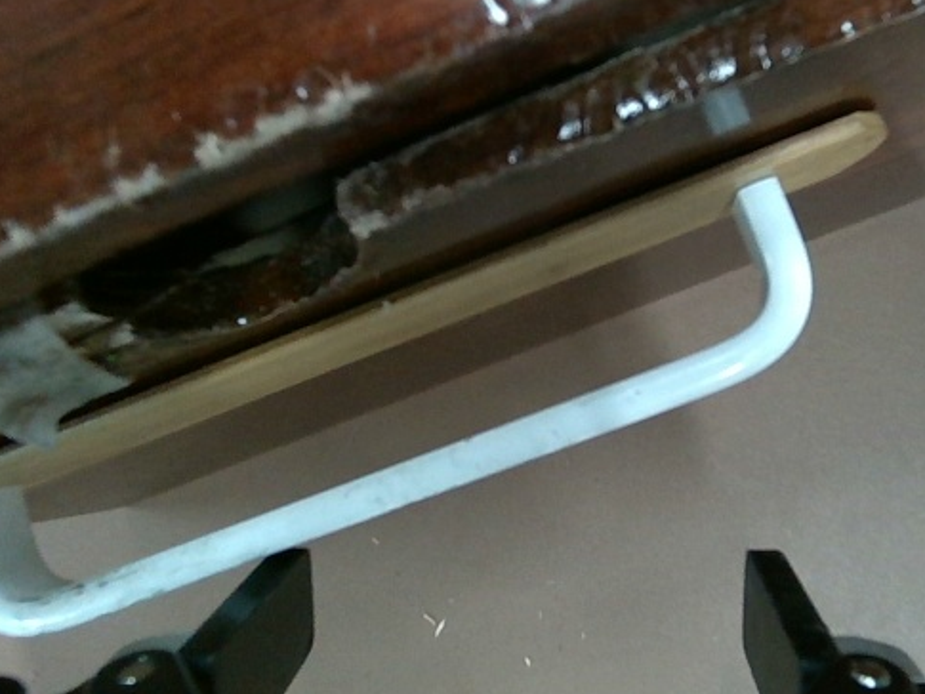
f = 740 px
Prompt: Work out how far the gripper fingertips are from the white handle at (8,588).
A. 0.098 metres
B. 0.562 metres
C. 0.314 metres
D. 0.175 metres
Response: A

